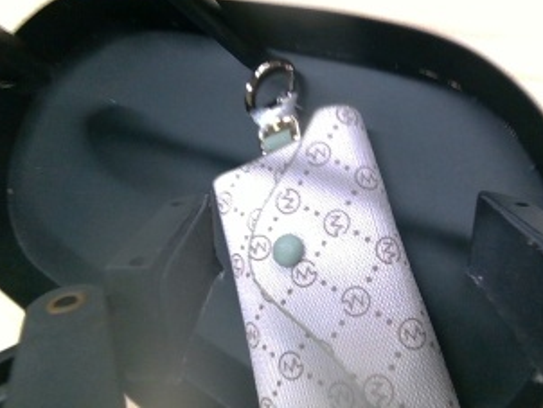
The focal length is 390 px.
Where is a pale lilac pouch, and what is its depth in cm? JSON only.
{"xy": [333, 281], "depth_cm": 11.7}
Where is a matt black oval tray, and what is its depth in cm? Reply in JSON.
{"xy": [54, 184], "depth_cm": 21.8}
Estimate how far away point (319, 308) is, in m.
0.117
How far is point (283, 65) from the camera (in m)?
0.169
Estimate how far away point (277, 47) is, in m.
0.172
